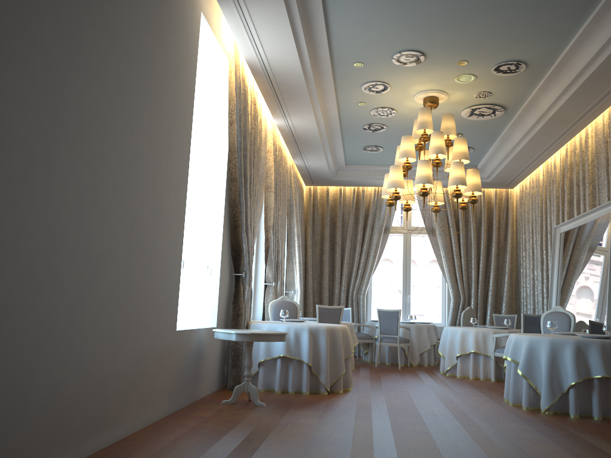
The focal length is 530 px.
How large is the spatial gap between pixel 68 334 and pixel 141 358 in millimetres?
1135

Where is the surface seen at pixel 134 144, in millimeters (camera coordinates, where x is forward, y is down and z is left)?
(4042, -649, 1306)

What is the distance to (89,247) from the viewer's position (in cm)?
343

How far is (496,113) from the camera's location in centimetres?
857

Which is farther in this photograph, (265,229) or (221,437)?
(265,229)

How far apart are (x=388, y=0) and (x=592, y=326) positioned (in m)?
5.20

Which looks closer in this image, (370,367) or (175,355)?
(175,355)

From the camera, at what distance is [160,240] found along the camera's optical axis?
4587 millimetres

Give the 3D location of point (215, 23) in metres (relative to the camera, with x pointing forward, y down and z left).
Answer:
(6.03, -2.34, 1.03)

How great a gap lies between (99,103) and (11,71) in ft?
2.84

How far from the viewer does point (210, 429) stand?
4.40 m

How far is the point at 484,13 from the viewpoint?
5.82m

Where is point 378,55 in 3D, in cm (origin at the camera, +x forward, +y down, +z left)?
(688, -225, -95)

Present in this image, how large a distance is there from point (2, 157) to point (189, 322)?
161 inches

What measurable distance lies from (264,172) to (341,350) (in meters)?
3.09

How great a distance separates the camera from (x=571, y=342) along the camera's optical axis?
5.81 meters

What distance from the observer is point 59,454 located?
315 centimetres

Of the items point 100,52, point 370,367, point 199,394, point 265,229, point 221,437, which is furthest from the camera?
point 370,367

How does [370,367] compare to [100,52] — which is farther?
[370,367]

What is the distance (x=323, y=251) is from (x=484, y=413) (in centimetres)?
739

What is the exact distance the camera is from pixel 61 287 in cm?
313

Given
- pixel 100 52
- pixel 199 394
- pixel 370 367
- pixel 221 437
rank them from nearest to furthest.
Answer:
pixel 100 52, pixel 221 437, pixel 199 394, pixel 370 367

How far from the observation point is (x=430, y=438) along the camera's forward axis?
14.4 ft
